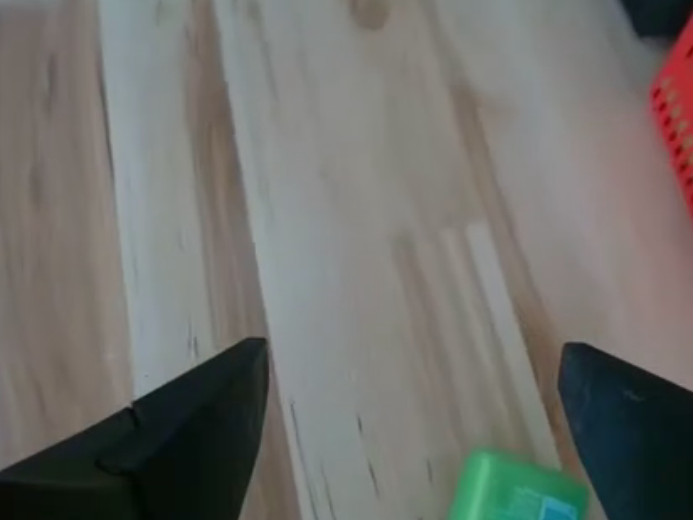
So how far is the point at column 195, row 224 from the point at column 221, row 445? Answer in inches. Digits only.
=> 4.9
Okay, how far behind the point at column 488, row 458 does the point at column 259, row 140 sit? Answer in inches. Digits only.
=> 2.1
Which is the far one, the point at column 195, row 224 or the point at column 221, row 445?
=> point at column 195, row 224
